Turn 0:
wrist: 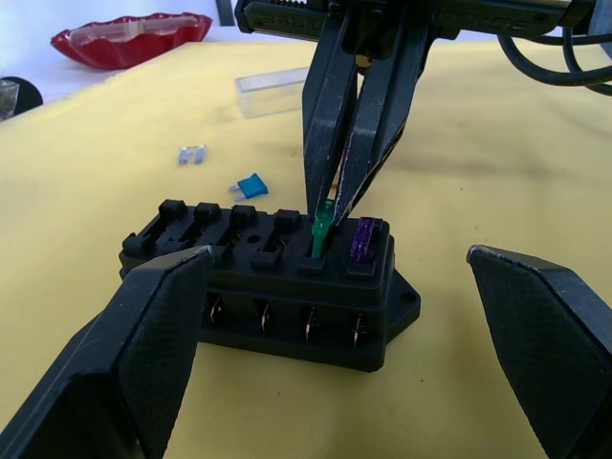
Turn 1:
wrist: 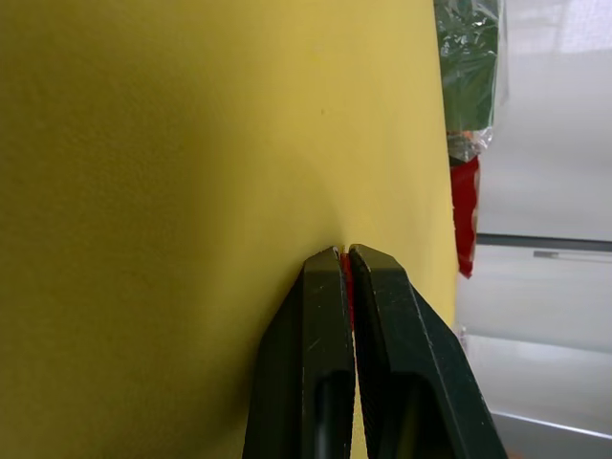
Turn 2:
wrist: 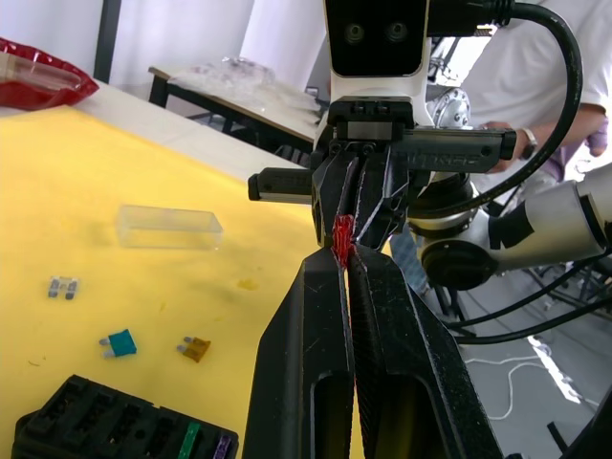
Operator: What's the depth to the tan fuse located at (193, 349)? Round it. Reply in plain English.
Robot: 26 centimetres or so.
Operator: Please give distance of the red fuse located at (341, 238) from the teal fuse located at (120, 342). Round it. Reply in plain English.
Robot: ~21 centimetres
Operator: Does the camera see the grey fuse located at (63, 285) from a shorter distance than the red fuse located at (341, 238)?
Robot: nope
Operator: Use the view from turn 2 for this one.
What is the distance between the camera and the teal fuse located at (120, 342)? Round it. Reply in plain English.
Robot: 24 centimetres.
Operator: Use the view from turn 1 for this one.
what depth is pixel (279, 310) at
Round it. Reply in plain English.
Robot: It's 7 centimetres away.
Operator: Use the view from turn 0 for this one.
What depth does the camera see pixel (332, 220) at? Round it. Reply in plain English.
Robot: About 12 centimetres from the camera.
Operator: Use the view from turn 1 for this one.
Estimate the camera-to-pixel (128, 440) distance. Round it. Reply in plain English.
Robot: 6 centimetres from the camera.
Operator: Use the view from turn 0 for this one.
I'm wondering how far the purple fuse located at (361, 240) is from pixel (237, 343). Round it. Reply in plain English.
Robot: It's about 6 centimetres.
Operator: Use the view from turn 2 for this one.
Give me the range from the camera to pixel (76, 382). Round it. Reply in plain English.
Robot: Roughly 18 centimetres from the viewpoint.
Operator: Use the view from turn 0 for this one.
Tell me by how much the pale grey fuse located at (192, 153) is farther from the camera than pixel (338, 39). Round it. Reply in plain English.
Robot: About 13 centimetres.
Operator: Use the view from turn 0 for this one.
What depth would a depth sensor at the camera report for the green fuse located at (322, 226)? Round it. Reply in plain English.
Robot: Depth: 12 centimetres.
